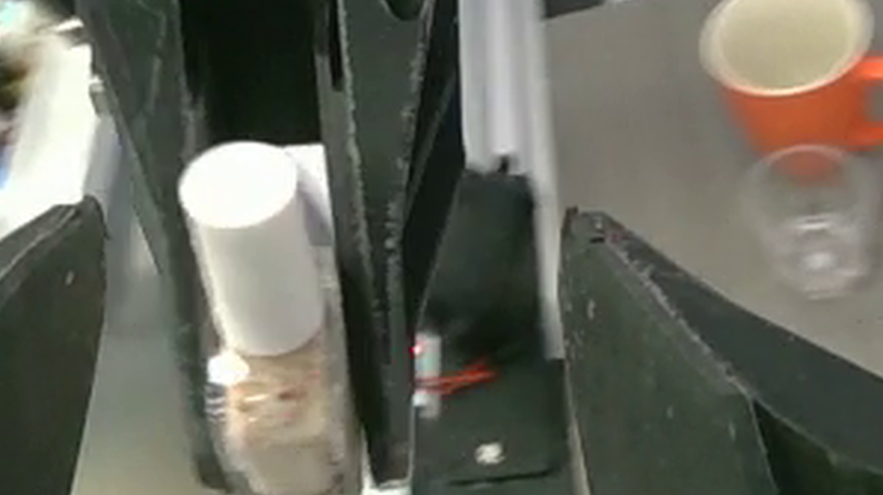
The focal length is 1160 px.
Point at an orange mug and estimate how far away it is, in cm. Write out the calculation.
Position in the image: (795, 69)
Edge pixels: (734, 115), (868, 34)
Span in the image = √((868 − 734)² + (115 − 34)²) = 157 px
True span ≈ 8.1 cm
Depth = focal length × true span ÷ span in the image = 1160 × 8.1 ÷ 157 = 59.8 cm
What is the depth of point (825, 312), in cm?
63.3
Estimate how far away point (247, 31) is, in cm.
22.7
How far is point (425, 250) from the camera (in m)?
0.230
